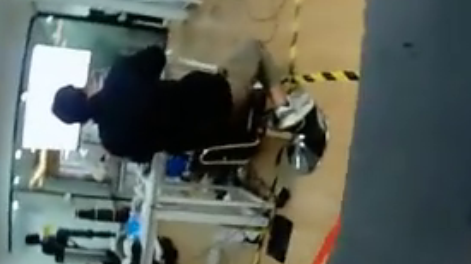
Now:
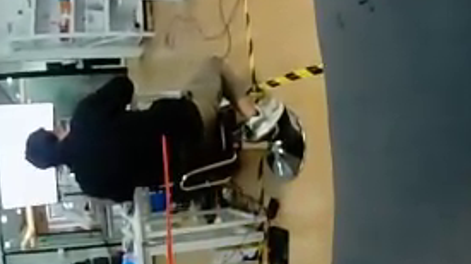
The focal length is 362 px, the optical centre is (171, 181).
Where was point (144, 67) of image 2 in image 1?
[186, 32]
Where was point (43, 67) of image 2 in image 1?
[86, 13]
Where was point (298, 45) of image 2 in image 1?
[341, 47]
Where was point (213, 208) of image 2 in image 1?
[225, 184]
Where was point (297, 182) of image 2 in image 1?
[310, 178]
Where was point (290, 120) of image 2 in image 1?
[317, 118]
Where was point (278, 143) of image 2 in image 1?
[301, 136]
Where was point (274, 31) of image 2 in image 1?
[320, 29]
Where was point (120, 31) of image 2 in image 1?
out of view
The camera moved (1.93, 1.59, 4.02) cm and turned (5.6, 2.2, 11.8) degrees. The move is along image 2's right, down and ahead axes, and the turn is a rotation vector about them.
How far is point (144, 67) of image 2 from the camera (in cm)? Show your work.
In image 1: (186, 32)
Lens distortion: too large to triangulate
Depth by eye ≈ 454.7 cm
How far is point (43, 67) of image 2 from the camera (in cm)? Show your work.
In image 1: (86, 13)
Lens distortion: too large to triangulate
Depth by eye ≈ 546.0 cm
